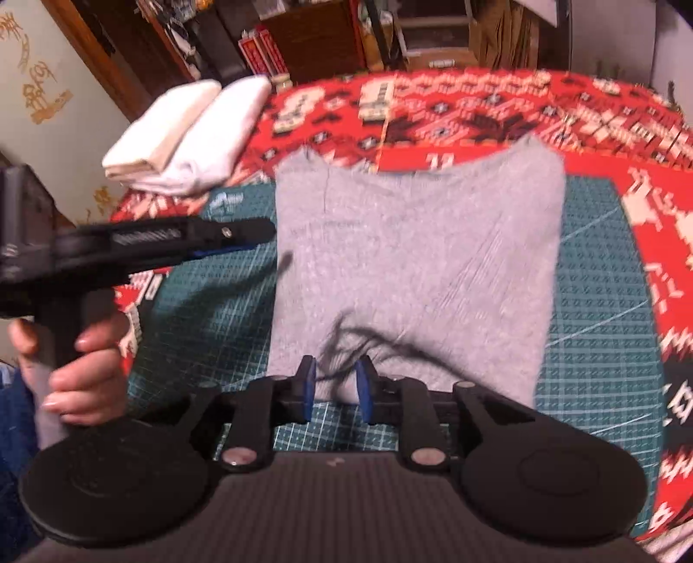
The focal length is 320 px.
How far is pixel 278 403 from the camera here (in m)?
0.086

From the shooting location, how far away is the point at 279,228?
0.286 m

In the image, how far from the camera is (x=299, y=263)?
26.2cm

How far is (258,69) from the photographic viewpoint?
1.758m

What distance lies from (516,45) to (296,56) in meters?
1.213

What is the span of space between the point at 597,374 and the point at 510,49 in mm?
1663

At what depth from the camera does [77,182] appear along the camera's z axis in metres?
1.157

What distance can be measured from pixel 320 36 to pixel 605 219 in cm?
177.2

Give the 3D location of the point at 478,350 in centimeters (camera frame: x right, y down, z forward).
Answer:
(9.0, 4.1, 18.4)

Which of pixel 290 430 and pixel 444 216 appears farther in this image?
pixel 444 216

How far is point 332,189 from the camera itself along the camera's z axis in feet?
0.941

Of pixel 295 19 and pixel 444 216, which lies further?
pixel 295 19

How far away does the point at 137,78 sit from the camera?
201.0cm

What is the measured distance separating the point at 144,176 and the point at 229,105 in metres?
0.180

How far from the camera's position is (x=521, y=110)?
300 millimetres

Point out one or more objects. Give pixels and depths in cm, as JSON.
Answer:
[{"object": "green mat", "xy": [597, 311], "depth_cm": 16.9}, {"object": "grey garment", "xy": [415, 259], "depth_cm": 22.9}, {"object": "red patterned cloth", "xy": [476, 103], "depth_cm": 33.0}]

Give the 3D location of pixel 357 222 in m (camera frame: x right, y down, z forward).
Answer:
(0.019, -0.051, 0.261)

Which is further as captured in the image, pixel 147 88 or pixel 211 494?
pixel 147 88
